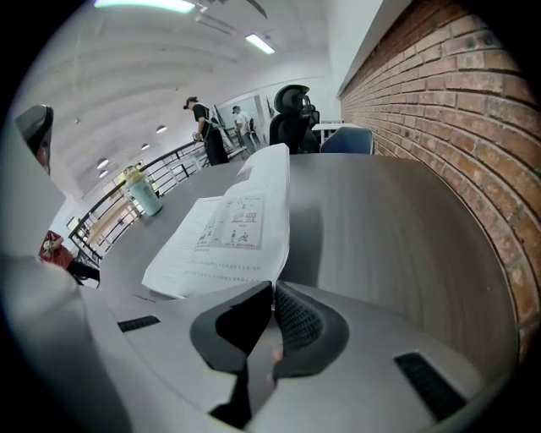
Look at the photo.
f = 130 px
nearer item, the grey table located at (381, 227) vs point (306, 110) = grey table located at (381, 227)
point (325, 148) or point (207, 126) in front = point (325, 148)
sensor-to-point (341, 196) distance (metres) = 0.250
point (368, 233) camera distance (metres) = 0.170
